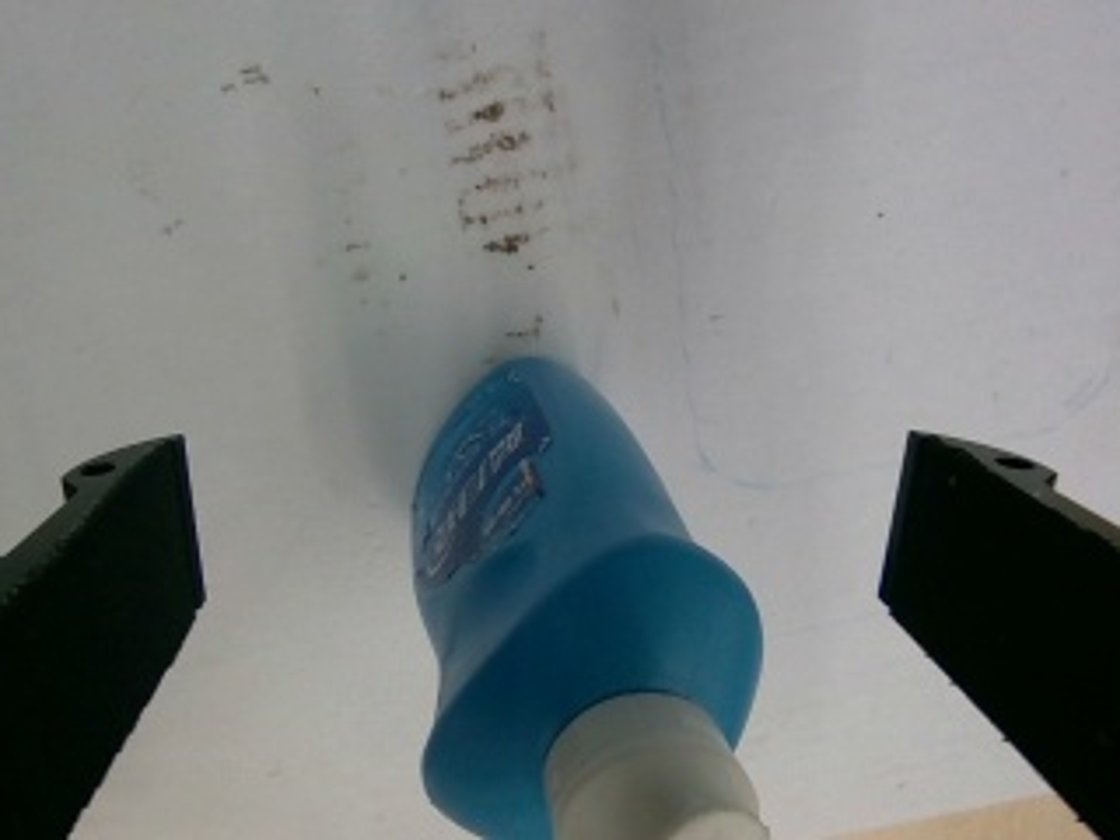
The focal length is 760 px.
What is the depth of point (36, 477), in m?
0.291
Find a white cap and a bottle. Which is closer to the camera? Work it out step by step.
White cap: pixel (645, 778), depth ≈ 11.4 cm
Bottle: pixel (596, 628), depth ≈ 13.7 cm
Comparison: 11.4 < 13.7
Answer: white cap
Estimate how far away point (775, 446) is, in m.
0.310
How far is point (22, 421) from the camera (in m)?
0.284
